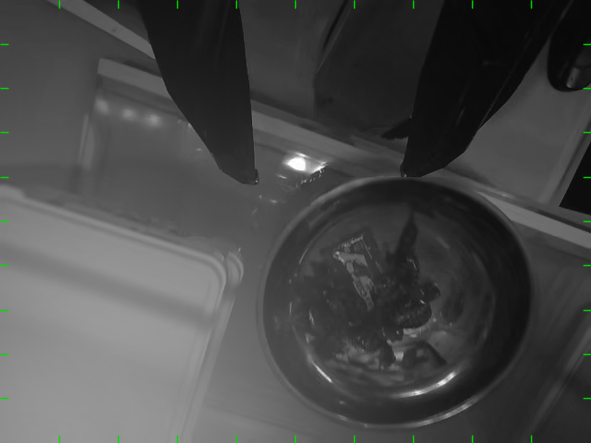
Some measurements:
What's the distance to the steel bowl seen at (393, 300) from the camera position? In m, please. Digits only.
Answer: 0.361
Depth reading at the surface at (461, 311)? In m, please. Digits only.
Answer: 0.358
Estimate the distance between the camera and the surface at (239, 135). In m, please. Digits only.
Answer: 0.092
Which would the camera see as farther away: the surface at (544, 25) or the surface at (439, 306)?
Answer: surface at (439, 306)
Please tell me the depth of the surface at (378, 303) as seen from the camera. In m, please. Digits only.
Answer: 0.364
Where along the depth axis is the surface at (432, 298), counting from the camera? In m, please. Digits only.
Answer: 0.362
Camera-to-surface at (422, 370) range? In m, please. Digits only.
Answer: 0.366
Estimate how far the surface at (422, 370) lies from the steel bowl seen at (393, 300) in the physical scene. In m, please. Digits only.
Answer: 0.076
